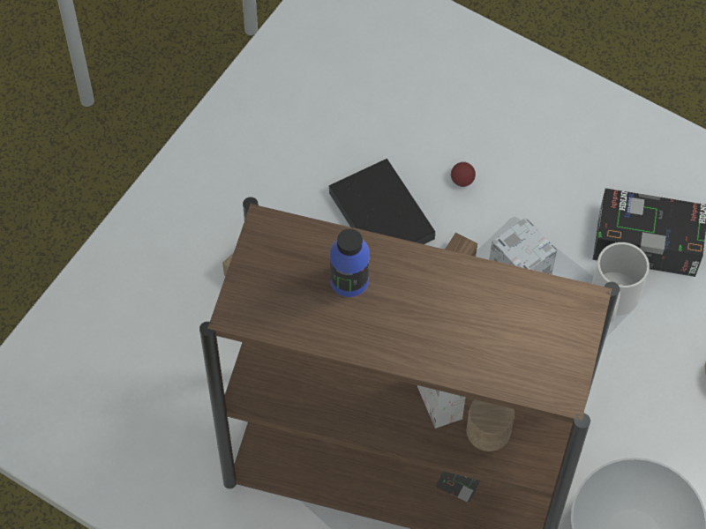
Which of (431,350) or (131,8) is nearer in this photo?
(431,350)

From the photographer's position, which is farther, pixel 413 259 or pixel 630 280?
pixel 630 280

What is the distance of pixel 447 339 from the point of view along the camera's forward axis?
7.029 feet

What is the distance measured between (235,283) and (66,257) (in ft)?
4.542

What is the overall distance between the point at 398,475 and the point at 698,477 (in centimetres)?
43.9

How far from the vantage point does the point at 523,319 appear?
84.89 inches

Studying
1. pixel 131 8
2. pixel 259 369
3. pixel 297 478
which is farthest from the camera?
pixel 131 8

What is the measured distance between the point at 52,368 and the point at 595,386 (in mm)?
815

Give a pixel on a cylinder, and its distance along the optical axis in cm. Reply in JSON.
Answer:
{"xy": [489, 425], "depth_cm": 228.9}

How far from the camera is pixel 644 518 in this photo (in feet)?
8.398

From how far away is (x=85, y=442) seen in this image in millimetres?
2616

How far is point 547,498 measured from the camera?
256.2cm

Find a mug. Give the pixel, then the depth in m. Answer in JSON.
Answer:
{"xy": [623, 271], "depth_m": 2.747}

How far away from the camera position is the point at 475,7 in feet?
12.452

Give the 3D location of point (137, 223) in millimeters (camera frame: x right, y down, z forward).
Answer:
(-339, -65, 2795)

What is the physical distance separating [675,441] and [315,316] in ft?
2.384

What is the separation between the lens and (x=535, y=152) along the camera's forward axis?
2.863m

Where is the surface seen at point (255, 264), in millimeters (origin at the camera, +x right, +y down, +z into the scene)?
(-120, 1, 2190)

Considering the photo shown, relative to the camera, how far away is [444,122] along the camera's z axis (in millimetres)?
2889
